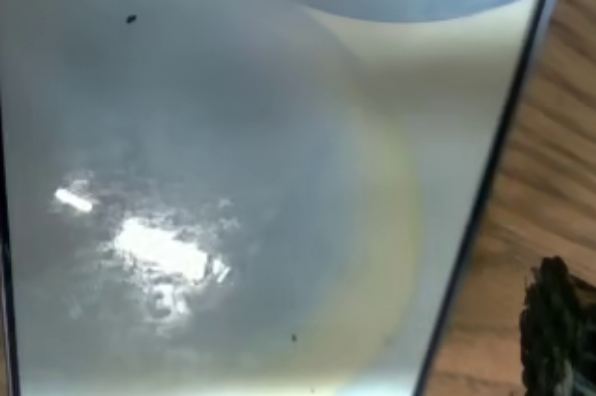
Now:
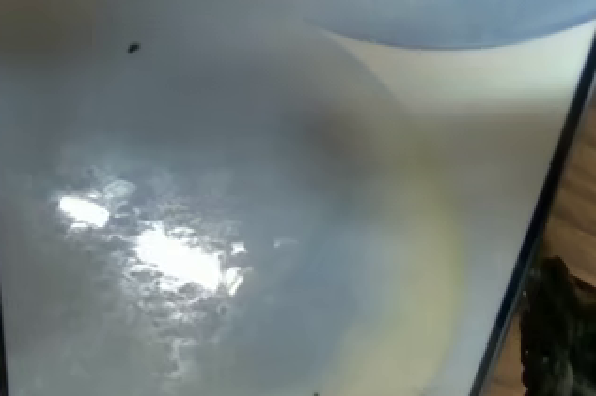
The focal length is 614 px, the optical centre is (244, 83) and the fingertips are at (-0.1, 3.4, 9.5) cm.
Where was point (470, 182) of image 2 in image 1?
[428, 140]
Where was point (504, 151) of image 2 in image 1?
[456, 112]
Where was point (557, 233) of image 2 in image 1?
[507, 187]
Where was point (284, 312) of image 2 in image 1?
[265, 261]
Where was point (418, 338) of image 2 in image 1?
[383, 284]
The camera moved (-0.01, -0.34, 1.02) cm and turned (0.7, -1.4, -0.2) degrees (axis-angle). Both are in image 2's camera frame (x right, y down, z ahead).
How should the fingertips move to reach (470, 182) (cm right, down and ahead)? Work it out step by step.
In image 1: (428, 140)
Lens distortion: small
With the camera's turn undone = (428, 140) rotated by (-0.7, 1.4, 0.2) degrees = (444, 149)
Disparity in y = 149 - 182 = -33 px
Pixels from centre = 149 - 83 = 66 px
Depth = (focal length × move down - pixels from centre × move ahead) / disparity = (614 × (-0.34) - 66 × 1.02) / (-33) = (-208.76 - 67.32) / (-33) = -276.08 / (-33) = 8.4 cm
Right of the camera = (x - centre x) × depth / focal length = (470 - 244) × 8.4 / 614 = 3.1 cm
Down from the camera = (y - centre y) × depth / focal length = (182 - 83) × 8.4 / 614 = 1.4 cm
From the fingertips = (right, down, depth) - fingertips = (3.1, 1.4, 8.4) - (-0.1, 3.4, 9.5) = (3.2, -2.0, -1.1) cm
Between the fingers? no
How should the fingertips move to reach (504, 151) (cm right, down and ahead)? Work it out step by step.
In image 1: (456, 112)
Lens distortion: small
With the camera's turn undone = (456, 112) rotated by (-0.7, 1.4, 0.2) degrees = (473, 121)
Disparity in x = 473 - 504 = -31 px
Pixels from centre = 473 - 244 = 229 px
Depth = (focal length × move right - pixels from centre × move ahead) / disparity = (614 × (-0.01) - 229 × 1.02) / (-31) = (-6.14 - 233.58) / (-31) = -239.72 / (-31) = 7.7 cm
Right of the camera = (x - centre x) × depth / focal length = (504 - 244) × 7.7 / 614 = 3.3 cm
Down from the camera = (y - centre y) × depth / focal length = (151 - 83) × 7.7 / 614 = 0.9 cm
From the fingertips = (right, down, depth) - fingertips = (3.3, 0.9, 7.7) - (-0.1, 3.4, 9.5) = (3.4, -2.5, -1.8) cm
Between the fingers? no
